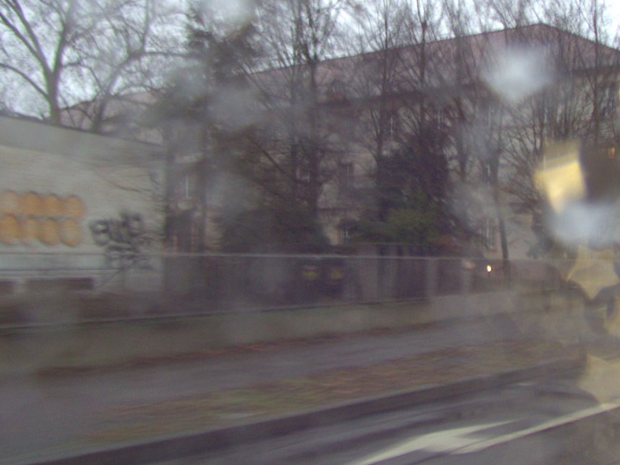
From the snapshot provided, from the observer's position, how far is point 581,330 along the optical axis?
12.1m

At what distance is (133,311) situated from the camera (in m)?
8.83

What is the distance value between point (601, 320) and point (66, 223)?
15731 millimetres

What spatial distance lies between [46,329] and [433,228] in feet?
50.0

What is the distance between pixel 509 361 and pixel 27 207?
1587 centimetres

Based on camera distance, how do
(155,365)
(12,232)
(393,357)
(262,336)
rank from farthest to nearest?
(12,232)
(262,336)
(393,357)
(155,365)

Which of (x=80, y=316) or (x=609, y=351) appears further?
(x=609, y=351)

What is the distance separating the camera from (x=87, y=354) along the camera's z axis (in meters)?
7.84

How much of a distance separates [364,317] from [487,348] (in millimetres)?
2461

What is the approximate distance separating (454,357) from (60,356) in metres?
5.01

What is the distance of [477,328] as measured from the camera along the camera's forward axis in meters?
12.1

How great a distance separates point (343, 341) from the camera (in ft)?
32.9

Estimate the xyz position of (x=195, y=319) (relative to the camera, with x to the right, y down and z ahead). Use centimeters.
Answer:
(-152, 114, 884)

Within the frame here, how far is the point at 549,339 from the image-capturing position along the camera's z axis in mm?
10957

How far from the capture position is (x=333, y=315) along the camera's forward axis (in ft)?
35.1

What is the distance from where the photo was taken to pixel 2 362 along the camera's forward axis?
7.21 metres

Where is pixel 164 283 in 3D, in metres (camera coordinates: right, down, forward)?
(-2.17, 0.75, 10.03)

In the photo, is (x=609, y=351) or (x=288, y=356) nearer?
(x=288, y=356)

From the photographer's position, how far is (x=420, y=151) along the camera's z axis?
2303 cm

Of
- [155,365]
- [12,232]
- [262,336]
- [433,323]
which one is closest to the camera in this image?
[155,365]

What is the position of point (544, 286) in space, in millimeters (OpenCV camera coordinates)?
(6265, 1390, 16590)

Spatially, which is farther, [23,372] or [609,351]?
[609,351]

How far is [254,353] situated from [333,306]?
2118 mm
